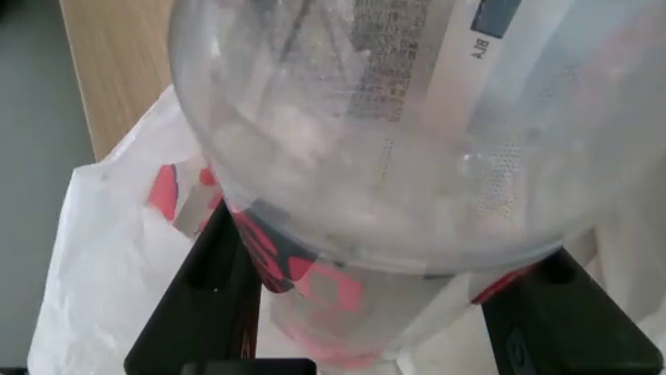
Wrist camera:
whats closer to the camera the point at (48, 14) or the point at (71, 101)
the point at (71, 101)
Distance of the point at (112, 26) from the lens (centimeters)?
32.0 cm
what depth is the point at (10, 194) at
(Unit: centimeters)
94.8 cm
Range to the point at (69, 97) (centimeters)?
109.9 cm
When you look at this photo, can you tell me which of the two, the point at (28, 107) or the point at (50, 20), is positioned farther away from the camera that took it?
the point at (50, 20)
